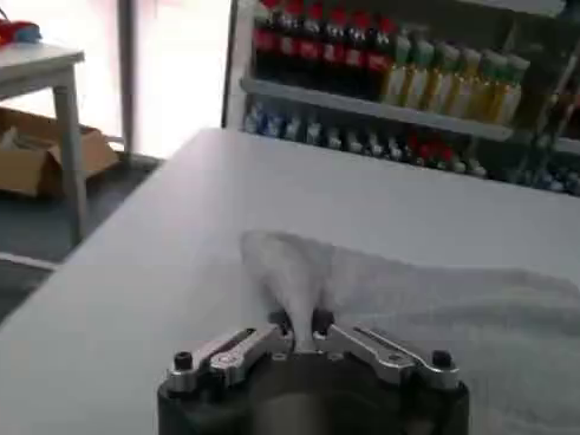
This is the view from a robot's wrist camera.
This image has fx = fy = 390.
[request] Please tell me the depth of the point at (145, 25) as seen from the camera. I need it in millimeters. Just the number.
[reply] 1795
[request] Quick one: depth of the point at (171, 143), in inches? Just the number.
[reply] 80.8
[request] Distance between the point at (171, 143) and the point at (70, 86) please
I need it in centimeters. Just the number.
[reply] 113.0
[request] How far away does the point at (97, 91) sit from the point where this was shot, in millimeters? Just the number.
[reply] 1970
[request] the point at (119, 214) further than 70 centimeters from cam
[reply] no
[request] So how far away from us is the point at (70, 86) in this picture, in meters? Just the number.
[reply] 0.928
